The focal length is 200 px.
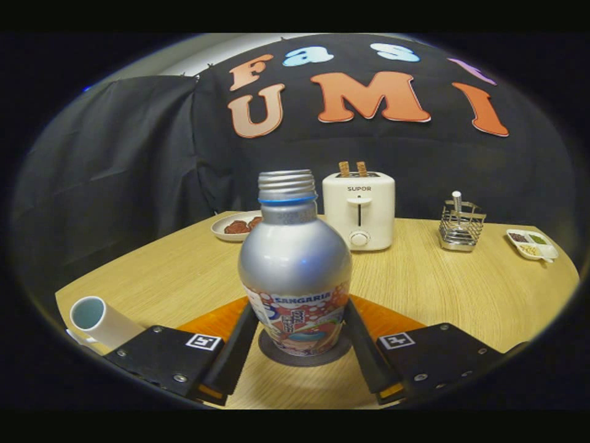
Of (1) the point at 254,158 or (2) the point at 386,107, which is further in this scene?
(1) the point at 254,158

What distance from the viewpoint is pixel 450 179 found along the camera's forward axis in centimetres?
51.7

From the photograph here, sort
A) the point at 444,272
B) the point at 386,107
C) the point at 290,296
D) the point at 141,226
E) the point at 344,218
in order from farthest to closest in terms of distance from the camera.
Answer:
the point at 141,226 > the point at 386,107 > the point at 344,218 > the point at 444,272 > the point at 290,296

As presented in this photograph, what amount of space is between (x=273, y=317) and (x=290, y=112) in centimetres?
78.3

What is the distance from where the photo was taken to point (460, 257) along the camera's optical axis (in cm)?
27.3

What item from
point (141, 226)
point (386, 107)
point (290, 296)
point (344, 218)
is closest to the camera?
point (290, 296)

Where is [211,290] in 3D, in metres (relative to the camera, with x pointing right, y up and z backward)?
(-0.138, -0.127, -0.291)

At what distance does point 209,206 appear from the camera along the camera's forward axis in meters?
0.93

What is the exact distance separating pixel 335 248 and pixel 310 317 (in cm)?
4.7

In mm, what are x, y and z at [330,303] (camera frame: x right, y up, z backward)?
(20, -52, -103)

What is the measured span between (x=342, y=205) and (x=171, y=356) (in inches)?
14.44

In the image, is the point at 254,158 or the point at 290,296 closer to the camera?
the point at 290,296

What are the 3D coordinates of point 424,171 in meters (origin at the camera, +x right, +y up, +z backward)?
(0.431, 0.198, -0.555)

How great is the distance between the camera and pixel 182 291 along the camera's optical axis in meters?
0.29

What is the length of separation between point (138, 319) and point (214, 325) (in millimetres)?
243

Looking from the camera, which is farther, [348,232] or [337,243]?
[348,232]

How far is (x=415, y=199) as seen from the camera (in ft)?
2.01

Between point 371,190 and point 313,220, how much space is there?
283mm

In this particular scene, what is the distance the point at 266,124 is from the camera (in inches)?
28.93

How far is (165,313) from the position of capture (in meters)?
0.23

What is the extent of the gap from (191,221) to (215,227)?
0.41 metres

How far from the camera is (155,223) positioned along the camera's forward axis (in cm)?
76.3

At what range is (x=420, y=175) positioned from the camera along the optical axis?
0.57m
